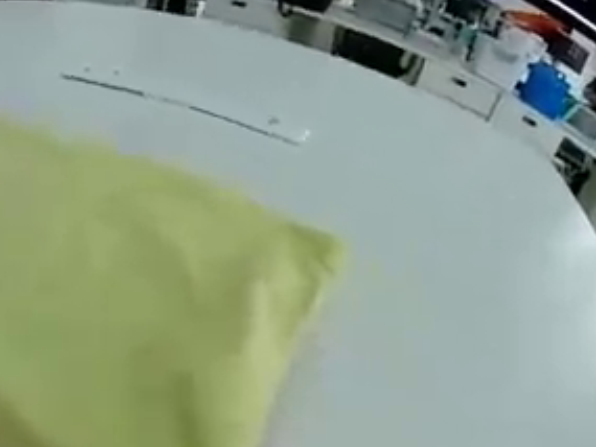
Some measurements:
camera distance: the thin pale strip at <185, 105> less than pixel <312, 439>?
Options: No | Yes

No

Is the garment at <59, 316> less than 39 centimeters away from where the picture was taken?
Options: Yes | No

Yes

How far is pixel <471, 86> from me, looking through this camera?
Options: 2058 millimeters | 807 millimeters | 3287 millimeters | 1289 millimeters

2058 millimeters

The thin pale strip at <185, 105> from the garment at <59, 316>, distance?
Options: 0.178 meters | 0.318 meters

0.318 meters

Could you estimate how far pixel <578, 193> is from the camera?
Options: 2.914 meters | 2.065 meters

2.914 meters

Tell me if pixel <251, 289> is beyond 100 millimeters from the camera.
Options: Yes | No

Yes

